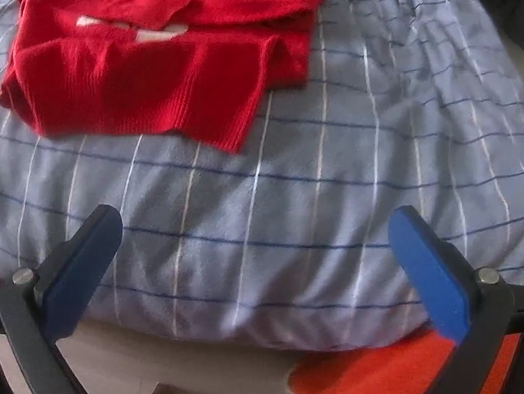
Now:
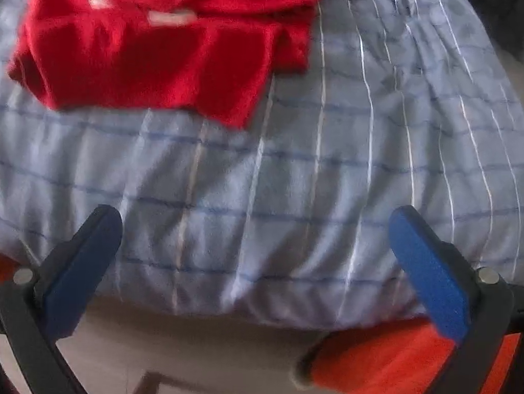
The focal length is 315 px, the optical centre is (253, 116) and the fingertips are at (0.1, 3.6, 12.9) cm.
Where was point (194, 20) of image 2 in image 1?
[184, 35]
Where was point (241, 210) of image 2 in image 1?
[238, 237]
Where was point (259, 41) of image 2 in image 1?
[253, 54]
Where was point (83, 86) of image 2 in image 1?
[71, 111]
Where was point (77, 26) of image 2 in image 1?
[62, 49]
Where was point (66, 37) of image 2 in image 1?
[51, 61]
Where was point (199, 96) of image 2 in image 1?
[191, 118]
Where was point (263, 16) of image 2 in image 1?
[258, 26]
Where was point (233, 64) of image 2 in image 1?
[226, 82]
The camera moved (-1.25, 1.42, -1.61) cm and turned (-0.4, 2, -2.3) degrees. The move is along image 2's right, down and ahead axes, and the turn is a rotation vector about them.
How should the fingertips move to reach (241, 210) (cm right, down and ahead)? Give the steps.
In image 1: (238, 237)
Lens distortion: too large to triangulate
Depth ~ 23.0 cm
Right of the camera = (x - centre x) * depth / focal length = (241 - 253) * 23.0 / 315 = -0.9 cm
Down from the camera = (y - centre y) * depth / focal length = (210 - 116) * 23.0 / 315 = 6.9 cm
From the fingertips = (right, down, depth) - fingertips = (-0.9, 6.9, 23.0) - (0.1, 3.6, 12.9) = (-1.0, 3.3, 10.1) cm
Between the fingers? no
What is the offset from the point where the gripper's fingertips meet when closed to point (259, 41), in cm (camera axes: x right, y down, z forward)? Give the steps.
In image 1: (253, 54)
Lens distortion: small
With the camera's turn undone = (253, 54) rotated by (0.4, -2, 2.3) degrees = (245, 52)
Parallax in x = 245 - 259 = -14 px
Pixels from centre = 245 - 253 = -8 px
Depth = (focal length * move right - pixels from centre * move ahead) / parallax = (315 * (-1.25) - (-8) * (-1.61)) / (-14) = (-393.75 - 12.88) / (-14) = -406.63 / (-14) = 29.0 cm
Right of the camera ~ 0.6 cm
Down from the camera ~ -7.1 cm
From the fingertips = (right, down, depth) - fingertips = (0.6, -7.1, 29.0) - (0.1, 3.6, 12.9) = (0.5, -10.7, 16.1) cm
Between the fingers? no
